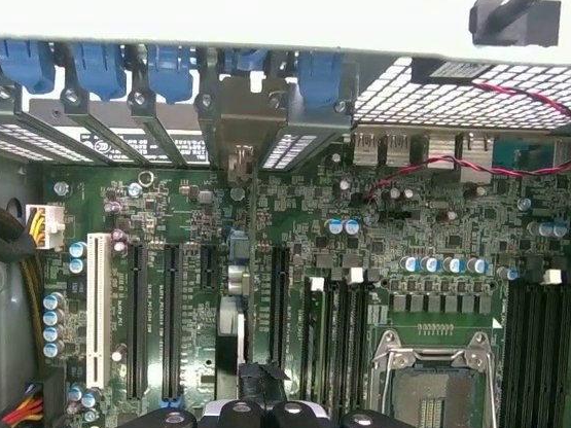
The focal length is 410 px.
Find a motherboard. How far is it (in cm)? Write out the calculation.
Location: (357, 286)
Opposite edges: (46, 283), (525, 307)
Span in pixels = sqrt((525 - 46)^2 + (307 - 283)^2) = 480 px
Real span: about 28.4 cm
Distance from the camera = focal length * real span / span in pixels = 410 * 28.4 / 480 = 24.3 cm
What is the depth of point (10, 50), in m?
0.107
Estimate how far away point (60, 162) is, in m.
0.219
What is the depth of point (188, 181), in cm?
23.2
